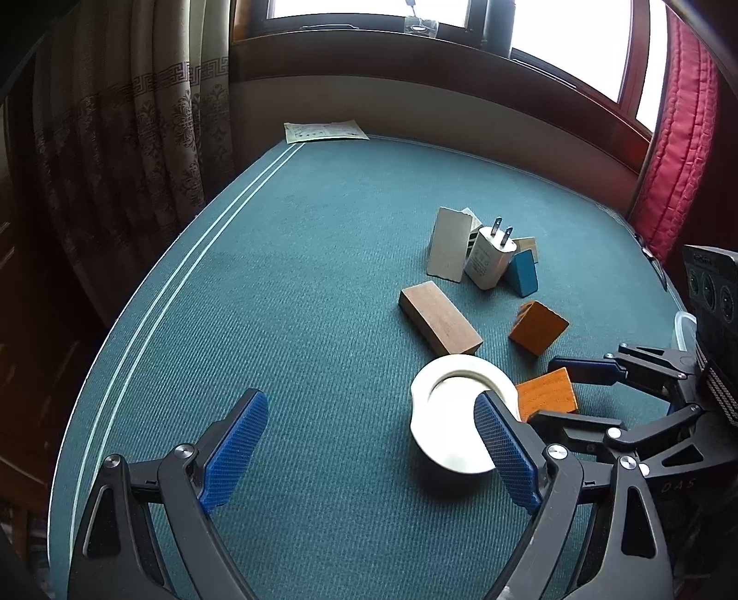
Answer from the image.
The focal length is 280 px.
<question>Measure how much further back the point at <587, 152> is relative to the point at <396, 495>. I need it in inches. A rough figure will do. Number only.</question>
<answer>13</answer>
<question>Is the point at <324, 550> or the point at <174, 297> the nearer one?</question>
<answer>point at <324, 550></answer>
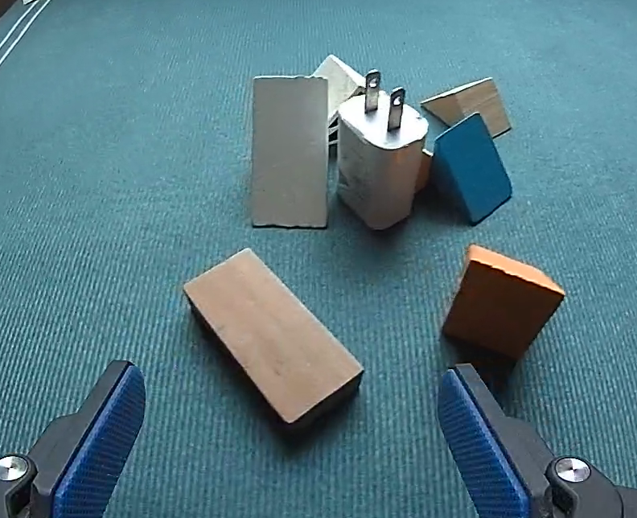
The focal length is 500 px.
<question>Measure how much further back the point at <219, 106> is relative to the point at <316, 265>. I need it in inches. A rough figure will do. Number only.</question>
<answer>2</answer>
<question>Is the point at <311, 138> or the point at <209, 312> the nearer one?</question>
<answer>point at <209, 312></answer>
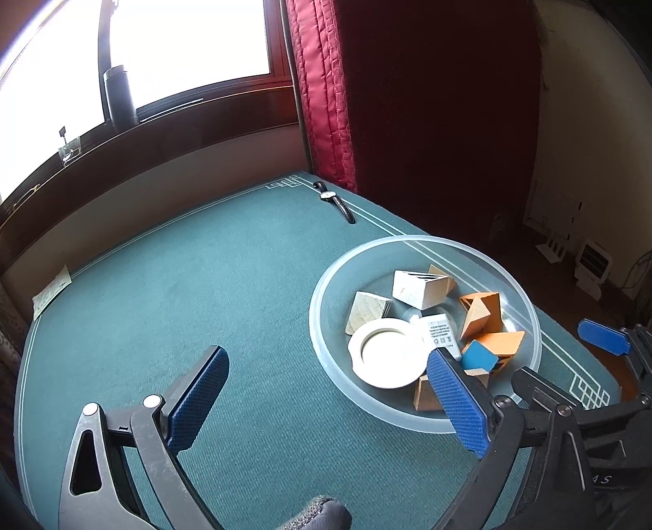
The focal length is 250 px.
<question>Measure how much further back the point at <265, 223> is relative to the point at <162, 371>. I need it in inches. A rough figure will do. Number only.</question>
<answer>8</answer>
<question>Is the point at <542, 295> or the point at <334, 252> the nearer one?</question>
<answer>point at <334, 252></answer>
